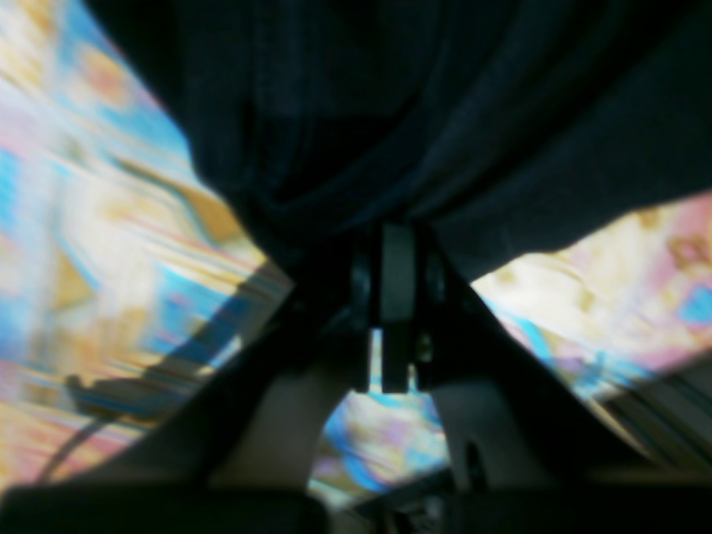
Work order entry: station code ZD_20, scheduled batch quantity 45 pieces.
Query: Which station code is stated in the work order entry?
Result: ZD_20
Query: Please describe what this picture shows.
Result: A blurry close-up shows dark gripper jaws at a piece of dark, folded material, above a surface with a colourful, multicoloured pattern.
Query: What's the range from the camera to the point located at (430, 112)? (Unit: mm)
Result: around 108 mm
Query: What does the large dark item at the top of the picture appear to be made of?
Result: It appears to be made of fabric.
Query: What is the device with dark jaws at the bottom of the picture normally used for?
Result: It is normally used for grasping and holding objects.
